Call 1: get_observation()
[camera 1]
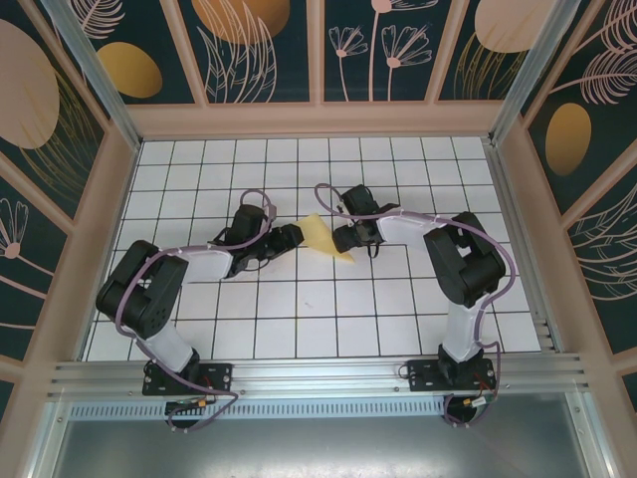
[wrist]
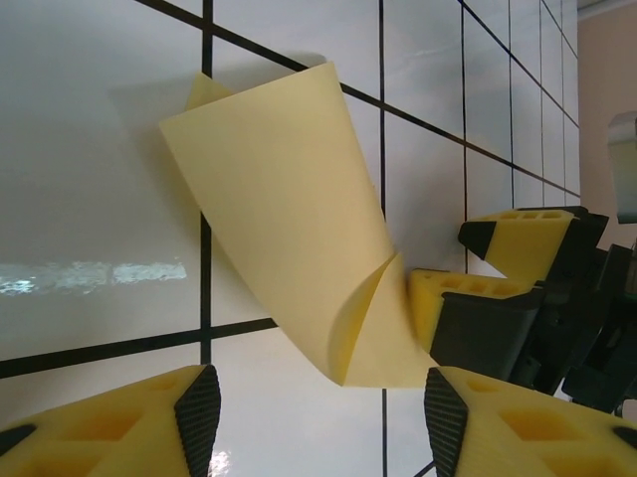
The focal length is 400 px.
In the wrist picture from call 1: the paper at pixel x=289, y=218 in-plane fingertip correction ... Left: 1.2 centimeters / up: 1.4 centimeters.
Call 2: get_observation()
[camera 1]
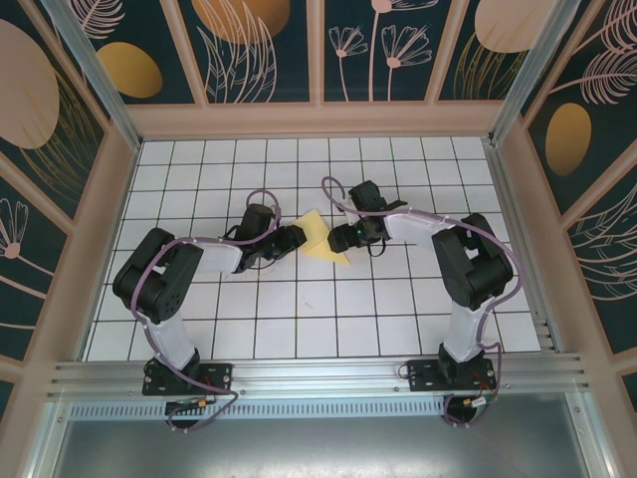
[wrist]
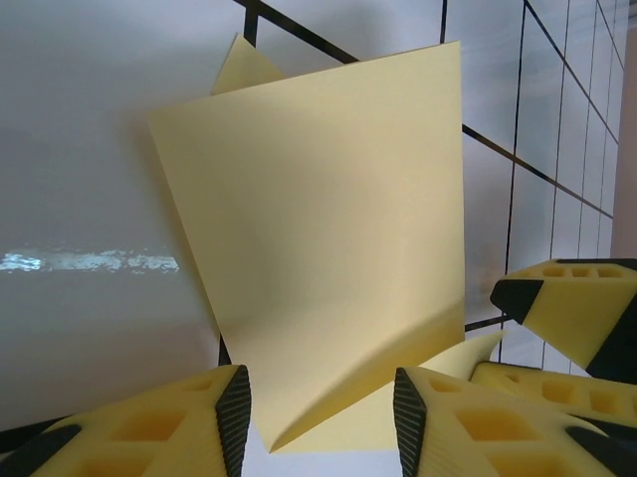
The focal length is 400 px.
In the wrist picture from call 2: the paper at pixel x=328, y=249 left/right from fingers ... Right: 0.2 centimeters.
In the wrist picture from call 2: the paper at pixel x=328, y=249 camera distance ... 11.3 centimeters.
